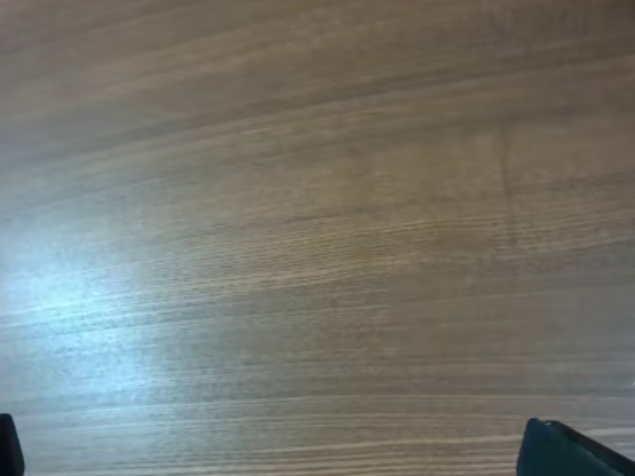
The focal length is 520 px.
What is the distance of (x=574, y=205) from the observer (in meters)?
0.380

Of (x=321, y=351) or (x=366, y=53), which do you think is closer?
(x=321, y=351)

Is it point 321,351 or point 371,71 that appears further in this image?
point 371,71

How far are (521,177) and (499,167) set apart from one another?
17mm

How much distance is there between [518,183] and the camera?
39.2 centimetres

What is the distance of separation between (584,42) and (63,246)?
1.504 ft

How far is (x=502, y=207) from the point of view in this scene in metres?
0.389

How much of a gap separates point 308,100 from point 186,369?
9.55 inches

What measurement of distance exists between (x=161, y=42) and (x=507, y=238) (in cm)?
35.5

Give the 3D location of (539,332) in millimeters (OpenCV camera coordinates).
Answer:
(151, 65, 362)

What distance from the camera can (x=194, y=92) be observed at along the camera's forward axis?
0.465 metres

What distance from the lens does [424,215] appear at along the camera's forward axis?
1.306 feet

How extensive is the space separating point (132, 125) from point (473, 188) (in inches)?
11.88

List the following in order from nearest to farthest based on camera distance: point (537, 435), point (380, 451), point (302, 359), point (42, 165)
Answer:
1. point (537, 435)
2. point (380, 451)
3. point (302, 359)
4. point (42, 165)

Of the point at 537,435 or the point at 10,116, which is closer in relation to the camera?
the point at 537,435

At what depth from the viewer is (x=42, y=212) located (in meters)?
0.462

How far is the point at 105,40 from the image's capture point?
19.73 inches

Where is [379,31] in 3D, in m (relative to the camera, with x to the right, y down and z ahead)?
(0.051, -0.174, 0.447)

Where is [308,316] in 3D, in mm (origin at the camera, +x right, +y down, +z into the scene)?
(-7, 60, 393)

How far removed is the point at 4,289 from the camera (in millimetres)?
449

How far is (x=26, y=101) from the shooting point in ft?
1.641

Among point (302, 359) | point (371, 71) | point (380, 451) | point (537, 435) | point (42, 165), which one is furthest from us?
point (42, 165)

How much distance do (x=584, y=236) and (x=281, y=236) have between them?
0.218 metres
